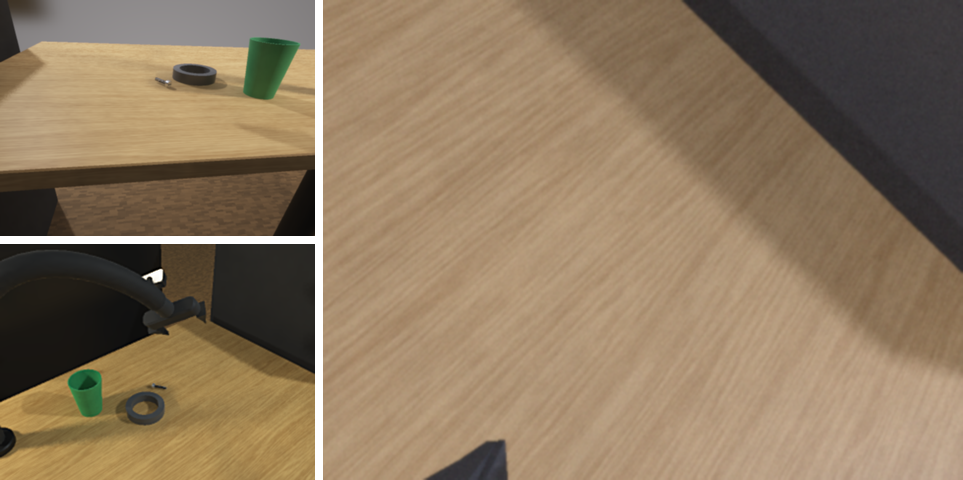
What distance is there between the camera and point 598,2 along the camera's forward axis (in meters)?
0.453

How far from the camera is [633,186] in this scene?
0.401 meters

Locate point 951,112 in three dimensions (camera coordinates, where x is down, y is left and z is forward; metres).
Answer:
(-0.105, -0.256, 0.522)

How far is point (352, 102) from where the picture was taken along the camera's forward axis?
347 mm

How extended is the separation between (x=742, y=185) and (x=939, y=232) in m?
0.271

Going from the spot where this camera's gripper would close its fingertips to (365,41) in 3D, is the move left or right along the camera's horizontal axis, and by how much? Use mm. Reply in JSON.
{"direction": "left", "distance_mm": 185}

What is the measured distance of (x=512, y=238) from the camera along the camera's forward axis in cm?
35.3

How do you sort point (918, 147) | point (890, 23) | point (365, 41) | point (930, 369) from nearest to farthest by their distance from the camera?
point (365, 41), point (930, 369), point (890, 23), point (918, 147)

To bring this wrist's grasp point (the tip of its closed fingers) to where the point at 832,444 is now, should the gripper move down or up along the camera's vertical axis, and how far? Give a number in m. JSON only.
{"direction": "down", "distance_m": 0.078}

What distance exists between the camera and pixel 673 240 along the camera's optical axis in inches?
15.65

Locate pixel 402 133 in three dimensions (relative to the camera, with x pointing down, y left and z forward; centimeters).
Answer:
(-6.0, 13.4, 35.1)

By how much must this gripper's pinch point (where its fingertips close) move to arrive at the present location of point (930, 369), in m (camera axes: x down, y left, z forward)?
(0.044, -0.179, 0.312)

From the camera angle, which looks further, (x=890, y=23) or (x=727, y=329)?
(x=890, y=23)

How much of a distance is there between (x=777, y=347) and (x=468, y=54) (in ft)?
0.872

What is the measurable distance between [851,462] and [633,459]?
14.5 centimetres

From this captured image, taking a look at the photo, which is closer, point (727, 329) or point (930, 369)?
point (727, 329)

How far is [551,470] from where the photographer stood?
313 mm

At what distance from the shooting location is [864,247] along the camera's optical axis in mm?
466

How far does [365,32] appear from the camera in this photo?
1.204 feet

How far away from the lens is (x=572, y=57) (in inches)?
16.65

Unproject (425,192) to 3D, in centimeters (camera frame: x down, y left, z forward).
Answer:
(-2.6, 11.9, 34.3)

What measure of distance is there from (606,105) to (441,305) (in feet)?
0.573

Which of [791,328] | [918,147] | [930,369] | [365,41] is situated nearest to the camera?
[365,41]

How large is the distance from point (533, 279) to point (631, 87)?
16.2cm

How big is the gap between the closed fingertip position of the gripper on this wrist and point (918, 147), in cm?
49.7

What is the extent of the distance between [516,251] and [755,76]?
0.820 ft

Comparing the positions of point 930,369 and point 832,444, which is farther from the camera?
point 930,369
